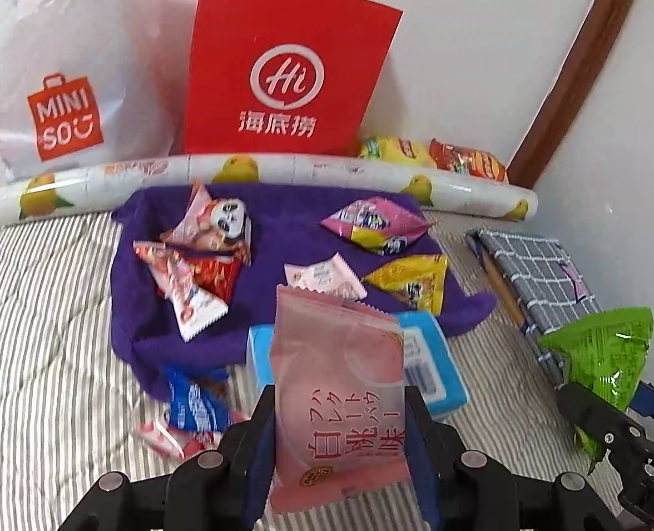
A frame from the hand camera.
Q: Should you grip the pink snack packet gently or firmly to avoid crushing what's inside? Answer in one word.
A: Gently.
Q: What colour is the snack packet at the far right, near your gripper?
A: It is bright green.
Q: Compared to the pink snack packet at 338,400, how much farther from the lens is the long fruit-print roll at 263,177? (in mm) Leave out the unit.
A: 286
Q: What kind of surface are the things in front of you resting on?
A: They are resting on a quilted fabric surface with thin stripes.
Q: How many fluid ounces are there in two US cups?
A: There are 16 US fluid ounces in two US cups.
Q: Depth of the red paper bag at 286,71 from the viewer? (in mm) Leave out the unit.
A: 347
